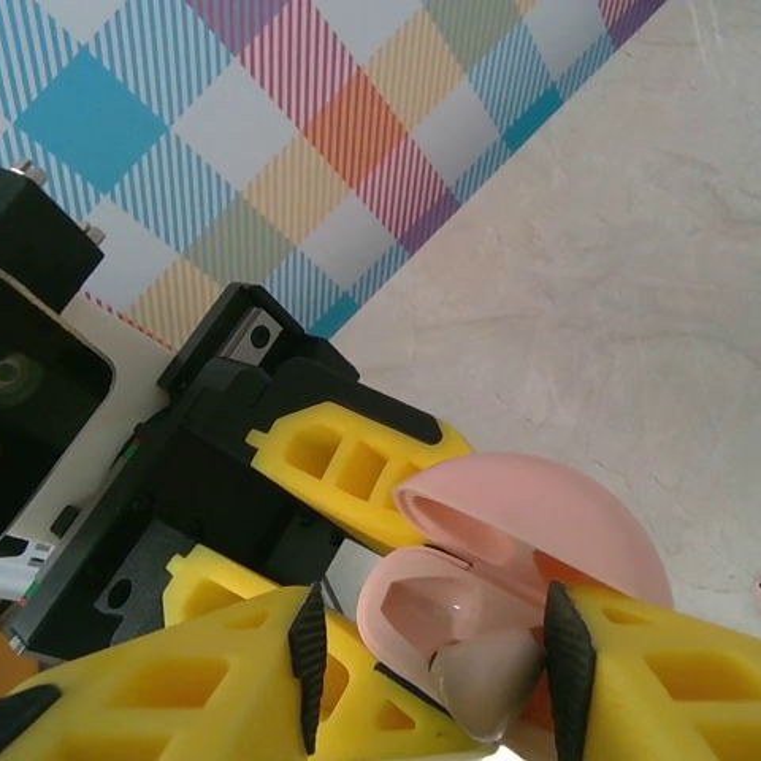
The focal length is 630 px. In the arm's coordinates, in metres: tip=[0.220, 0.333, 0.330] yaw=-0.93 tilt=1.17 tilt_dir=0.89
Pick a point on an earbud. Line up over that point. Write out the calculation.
Earbud: at (487, 690)
Going straight down, the gripper lands at: (460, 631)
Gap right in the image: about 0.004 m
Gap up in the image: about -0.009 m
Image right, in the arm's axes = (cos(yaw), sin(yaw)) = (cos(-0.93), sin(-0.93)) = (0.598, -0.802)
Image up, in the arm's axes = (-sin(yaw), cos(yaw)) = (0.802, 0.598)
Move = gap right * image right + gap up * image up = 0.004 * (0.598, -0.802) + (-0.009) * (0.802, 0.598) = (-0.005, -0.009) m
New position = tip + move = (0.220, 0.333) + (-0.005, -0.009) = (0.215, 0.324) m
Length of the move = sqrt((-0.005)^2 + (-0.009)^2) = 0.010 m
Lined up before moving (within 0.02 m)? 0.010 < 0.02, so yes
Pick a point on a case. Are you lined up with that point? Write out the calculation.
Case: at (432, 611)
Going straight down, the gripper lands at: (460, 631)
Gap right in the image: about -0.006 m
Gap up in the image: about 0.004 m
Image right, in the arm's axes = (cos(yaw), sin(yaw)) = (cos(-0.93), sin(-0.93)) = (0.598, -0.802)
Image up, in the arm's axes = (-sin(yaw), cos(yaw)) = (0.802, 0.598)
Move = gap right * image right + gap up * image up = -0.006 * (0.598, -0.802) + 0.004 * (0.802, 0.598) = (0.000, 0.007) m
New position = tip + move = (0.220, 0.333) + (0.000, 0.007) = (0.220, 0.340) m
Length of the move = sqrt(0.000^2 + 0.007^2) = 0.007 m
Lined up (within 0.02 m)? 0.007 < 0.02, so yes
